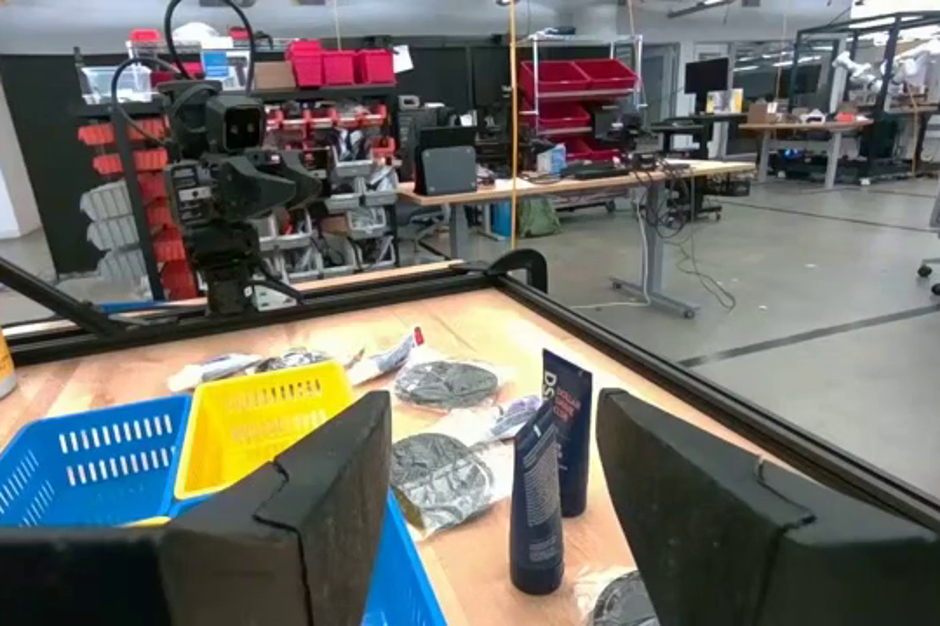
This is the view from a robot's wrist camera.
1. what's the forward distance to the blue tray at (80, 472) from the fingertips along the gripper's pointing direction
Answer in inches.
roughly 9.6 inches
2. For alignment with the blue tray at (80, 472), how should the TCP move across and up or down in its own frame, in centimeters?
left by 27.0 centimeters and down by 19.2 centimeters
